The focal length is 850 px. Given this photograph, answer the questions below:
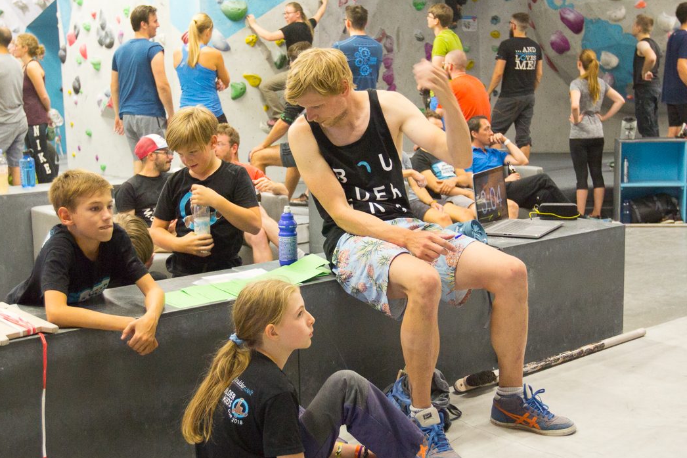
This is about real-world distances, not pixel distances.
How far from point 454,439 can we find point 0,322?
1.55 metres

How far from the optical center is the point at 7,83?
6.87m

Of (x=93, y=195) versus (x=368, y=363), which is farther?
(x=368, y=363)

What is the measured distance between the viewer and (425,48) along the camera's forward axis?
11203 mm

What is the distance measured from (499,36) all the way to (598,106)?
167 inches

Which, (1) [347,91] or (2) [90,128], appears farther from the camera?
(2) [90,128]

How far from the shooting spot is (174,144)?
354 cm

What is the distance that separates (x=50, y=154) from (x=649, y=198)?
18.8 ft

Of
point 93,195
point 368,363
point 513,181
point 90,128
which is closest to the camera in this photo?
point 93,195

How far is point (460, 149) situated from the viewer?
304 cm

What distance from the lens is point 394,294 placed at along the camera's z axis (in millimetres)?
2927

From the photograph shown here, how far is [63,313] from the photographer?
8.39ft

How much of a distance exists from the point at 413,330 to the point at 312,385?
55 centimetres

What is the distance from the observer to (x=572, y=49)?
33.1 ft

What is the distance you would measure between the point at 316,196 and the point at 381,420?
102 centimetres

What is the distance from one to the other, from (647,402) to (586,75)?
5172mm

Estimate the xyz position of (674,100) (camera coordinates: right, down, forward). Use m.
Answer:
(3.24, -1.25, 8.39)

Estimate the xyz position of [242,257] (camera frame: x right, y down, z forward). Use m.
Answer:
(-0.54, 0.15, 4.60)

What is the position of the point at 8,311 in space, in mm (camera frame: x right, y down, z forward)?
(-1056, 259, 2672)

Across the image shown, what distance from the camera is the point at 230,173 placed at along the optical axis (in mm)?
3751

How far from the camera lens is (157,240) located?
3727 mm

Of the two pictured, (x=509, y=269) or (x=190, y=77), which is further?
(x=190, y=77)

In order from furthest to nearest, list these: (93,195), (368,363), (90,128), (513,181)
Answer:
1. (90,128)
2. (513,181)
3. (368,363)
4. (93,195)
